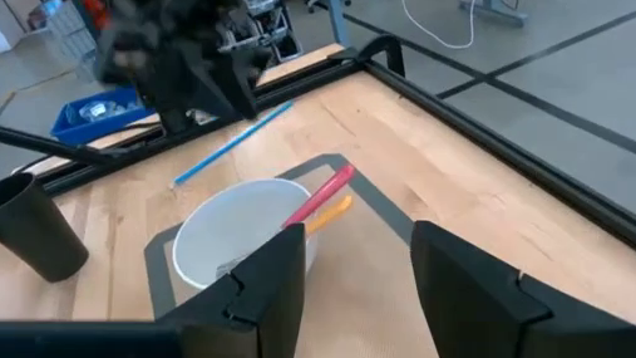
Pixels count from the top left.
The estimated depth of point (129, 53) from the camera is 32 cm.
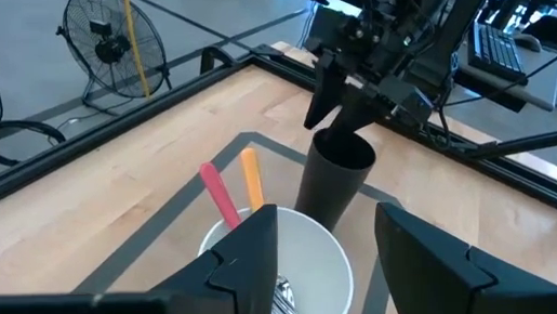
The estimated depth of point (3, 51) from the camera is 213 cm.
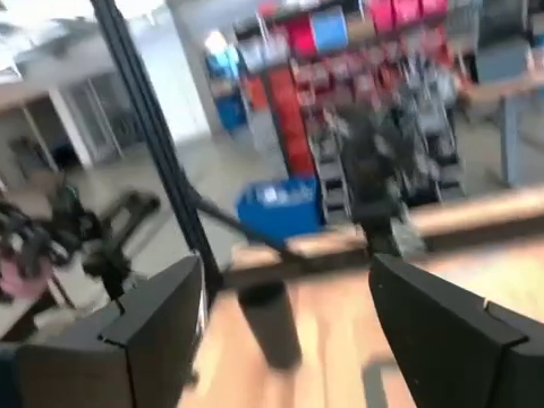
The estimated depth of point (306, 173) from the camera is 275 cm.
